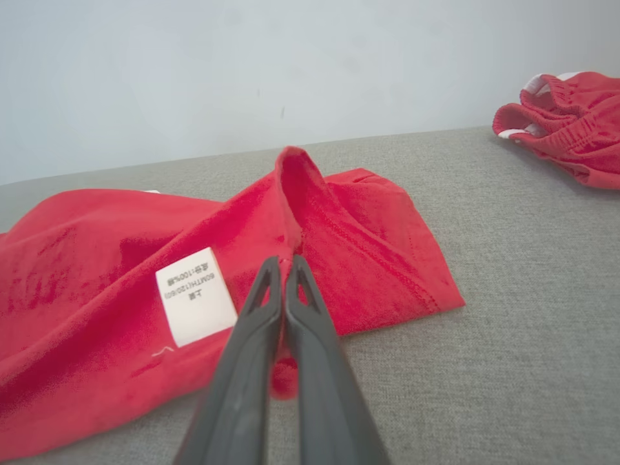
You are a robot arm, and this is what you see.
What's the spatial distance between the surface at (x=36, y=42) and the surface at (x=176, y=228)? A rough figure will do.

60cm

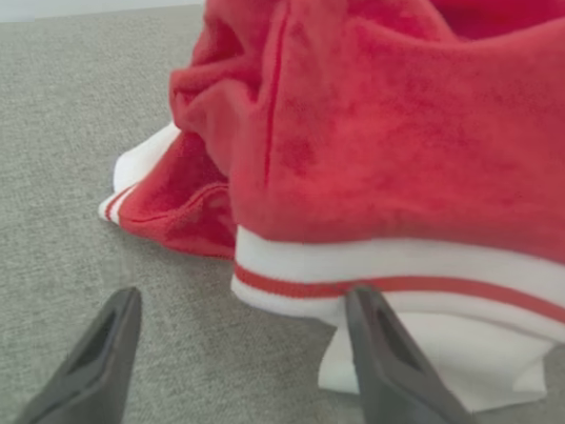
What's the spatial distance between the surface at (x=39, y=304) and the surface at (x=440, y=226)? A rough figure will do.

11cm

